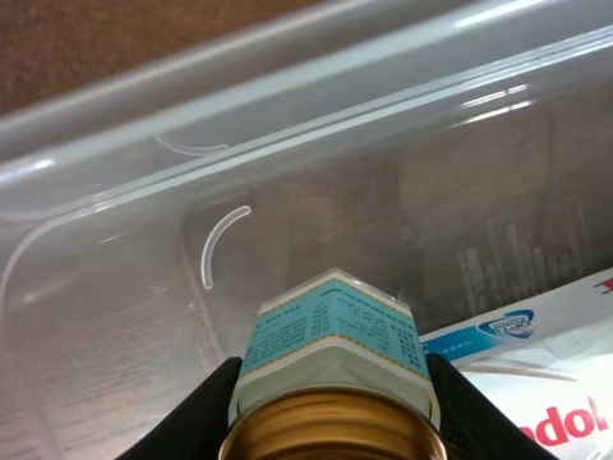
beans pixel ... Not found.
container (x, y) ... (107, 256)
